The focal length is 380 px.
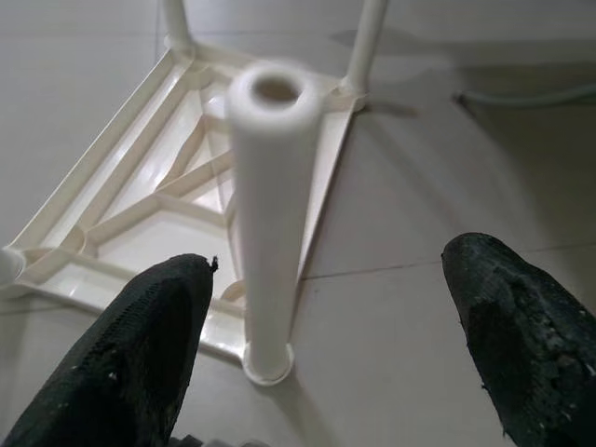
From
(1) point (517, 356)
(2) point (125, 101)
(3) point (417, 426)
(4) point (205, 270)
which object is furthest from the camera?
(2) point (125, 101)

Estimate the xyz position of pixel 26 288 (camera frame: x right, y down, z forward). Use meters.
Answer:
(-0.332, 0.078, 0.458)

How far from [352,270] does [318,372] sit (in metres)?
0.144

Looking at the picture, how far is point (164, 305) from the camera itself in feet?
0.238

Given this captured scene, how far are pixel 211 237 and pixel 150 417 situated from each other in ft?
1.476

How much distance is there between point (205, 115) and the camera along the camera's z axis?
61.1 centimetres

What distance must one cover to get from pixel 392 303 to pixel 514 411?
1.504 feet

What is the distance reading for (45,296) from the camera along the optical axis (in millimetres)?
473

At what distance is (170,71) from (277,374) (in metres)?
0.533

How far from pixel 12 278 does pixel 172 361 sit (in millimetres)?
486

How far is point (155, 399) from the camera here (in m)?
0.070

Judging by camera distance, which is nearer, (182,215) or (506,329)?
(506,329)

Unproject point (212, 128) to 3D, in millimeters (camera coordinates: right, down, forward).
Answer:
(-139, -153, 600)

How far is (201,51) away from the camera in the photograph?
68.2 cm

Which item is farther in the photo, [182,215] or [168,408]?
[182,215]

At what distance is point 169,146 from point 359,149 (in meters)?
0.309

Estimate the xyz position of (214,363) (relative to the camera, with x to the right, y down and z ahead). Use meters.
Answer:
(-0.103, 0.168, 0.456)

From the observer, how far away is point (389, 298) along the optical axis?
0.518m

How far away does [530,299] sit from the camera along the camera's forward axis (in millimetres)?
68

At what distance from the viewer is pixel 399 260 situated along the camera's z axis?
0.548m

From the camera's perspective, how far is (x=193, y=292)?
8.6 centimetres

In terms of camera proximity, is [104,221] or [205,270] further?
[104,221]

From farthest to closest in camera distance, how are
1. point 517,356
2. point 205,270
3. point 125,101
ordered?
point 125,101, point 205,270, point 517,356
